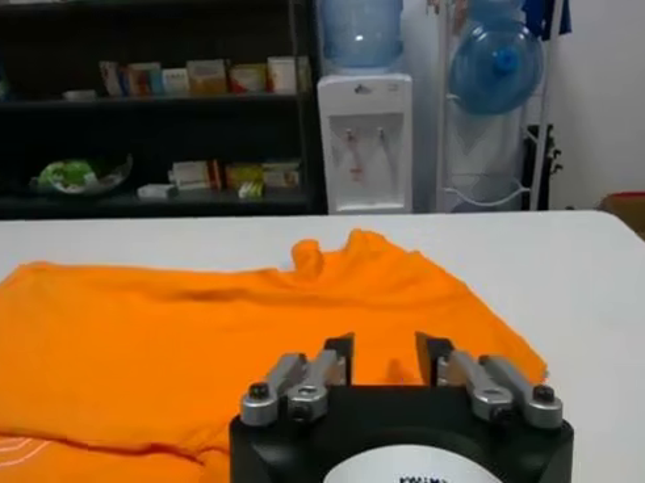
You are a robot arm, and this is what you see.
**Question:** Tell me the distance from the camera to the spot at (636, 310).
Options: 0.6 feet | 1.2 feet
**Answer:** 1.2 feet

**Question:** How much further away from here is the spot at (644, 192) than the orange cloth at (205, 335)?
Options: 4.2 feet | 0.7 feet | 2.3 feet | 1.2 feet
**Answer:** 4.2 feet

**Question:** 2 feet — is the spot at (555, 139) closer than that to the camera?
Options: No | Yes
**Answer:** No

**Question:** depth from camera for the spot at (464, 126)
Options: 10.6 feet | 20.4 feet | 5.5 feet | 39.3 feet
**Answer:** 5.5 feet

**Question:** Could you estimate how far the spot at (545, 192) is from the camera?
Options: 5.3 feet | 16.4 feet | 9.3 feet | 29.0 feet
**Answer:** 5.3 feet

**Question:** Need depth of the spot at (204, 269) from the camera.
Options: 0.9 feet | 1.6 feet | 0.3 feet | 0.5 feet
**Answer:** 1.6 feet

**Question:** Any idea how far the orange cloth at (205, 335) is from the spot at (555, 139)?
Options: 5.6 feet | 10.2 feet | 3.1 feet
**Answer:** 5.6 feet

